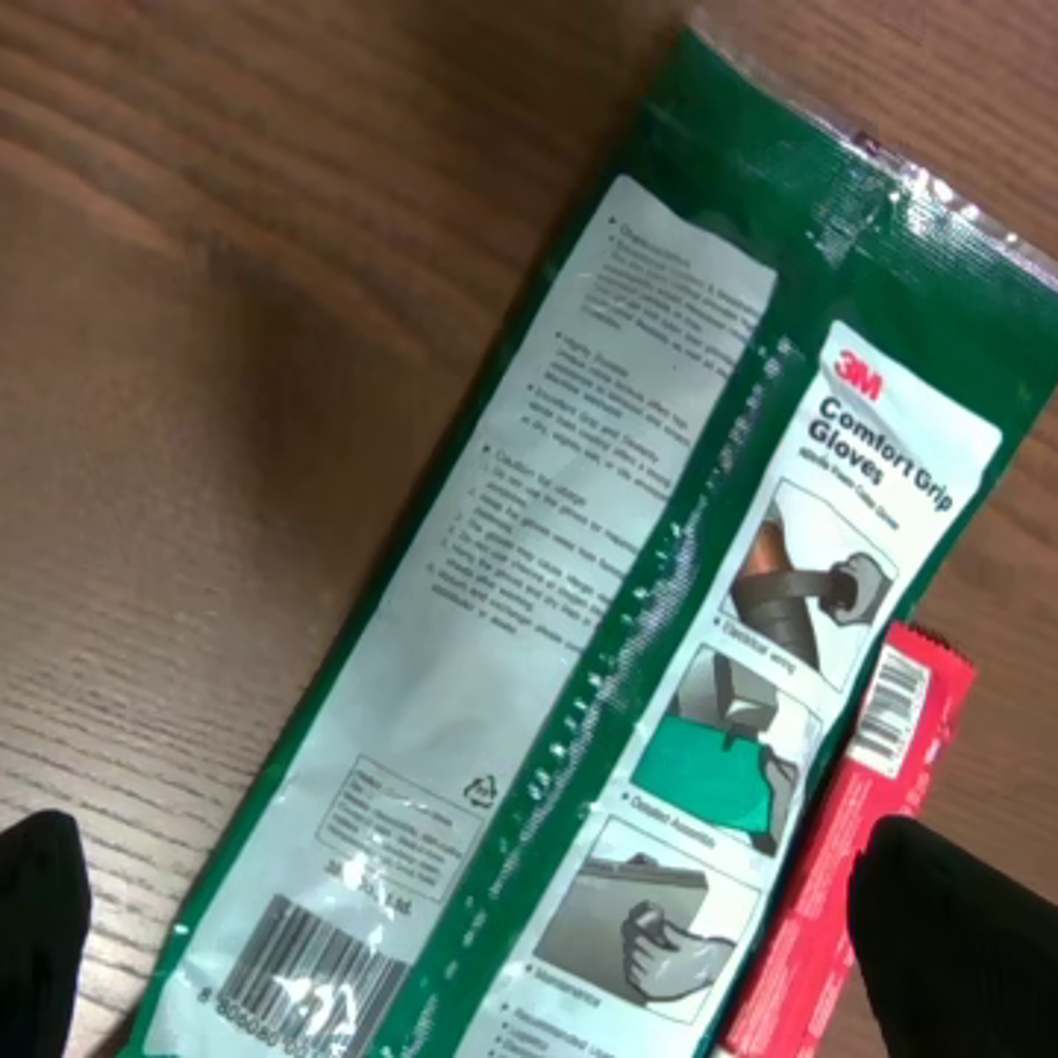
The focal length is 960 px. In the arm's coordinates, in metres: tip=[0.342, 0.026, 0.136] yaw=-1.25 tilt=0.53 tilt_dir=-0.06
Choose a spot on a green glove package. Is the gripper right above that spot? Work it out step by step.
Green glove package: at (792, 339)
Going straight down, the gripper lands at: (338, 689)
Error right in the image ≈ 0.115 m
Error up in the image ≈ 0.088 m
Image right, in the arm's axes = (cos(yaw), sin(yaw)) = (cos(-1.25), sin(-1.25)) = (0.315, -0.949)
Image up, in the arm's axes = (-sin(yaw), cos(yaw)) = (0.949, 0.315)
Move = error right × image right + error up × image up = 0.115 × (0.315, -0.949) + 0.088 × (0.949, 0.315) = (0.120, -0.081) m
New position = tip + move = (0.342, 0.026) + (0.120, -0.081) = (0.462, -0.055) m
Distance to move = √(0.120² + (-0.081)²) = 0.145 m
Lined up (within 0.02 m)? 0.145 ≥ 0.02, so no
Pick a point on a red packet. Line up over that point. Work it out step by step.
Red packet: at (921, 674)
Going straight down, the gripper lands at: (338, 689)
Error right in the image ≈ 0.159 m
Error up in the image ≈ 0.000 m
Image right, in the arm's axes = (cos(yaw), sin(yaw)) = (cos(-1.25), sin(-1.25)) = (0.315, -0.949)
Image up, in the arm's axes = (-sin(yaw), cos(yaw)) = (0.949, 0.315)
Move = error right × image right + error up × image up = 0.159 × (0.315, -0.949) + 0.000 × (0.949, 0.315) = (0.050, -0.151) m
New position = tip + move = (0.342, 0.026) + (0.050, -0.151) = (0.392, -0.125) m
Distance to move = √(0.050² + (-0.151)²) = 0.159 m
Lined up before moving (within 0.02 m)? 0.159 ≥ 0.02, so no
